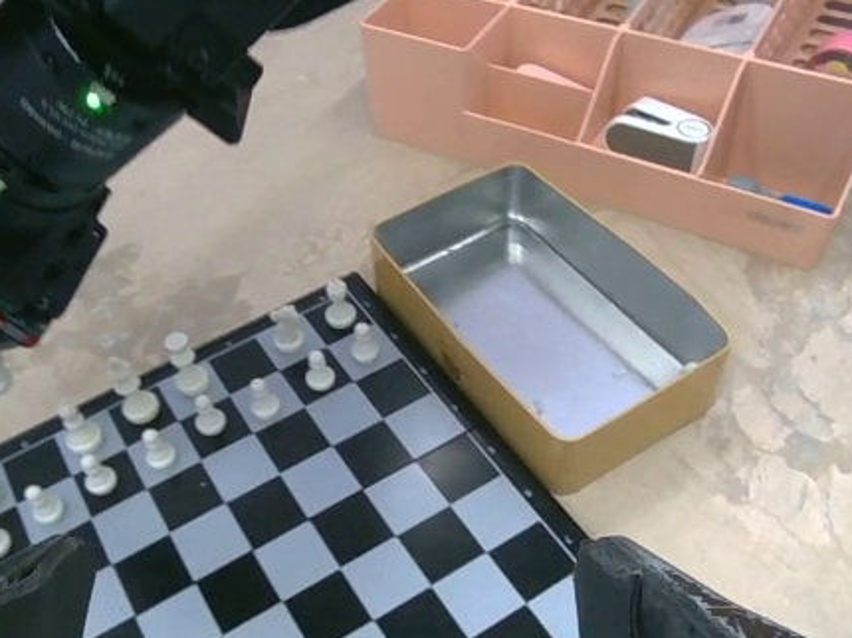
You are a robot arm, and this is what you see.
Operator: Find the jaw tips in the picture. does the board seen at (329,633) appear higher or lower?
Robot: lower
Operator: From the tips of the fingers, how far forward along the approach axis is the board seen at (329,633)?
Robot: 10.7 cm
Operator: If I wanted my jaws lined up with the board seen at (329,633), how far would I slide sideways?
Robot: left by 1.8 cm
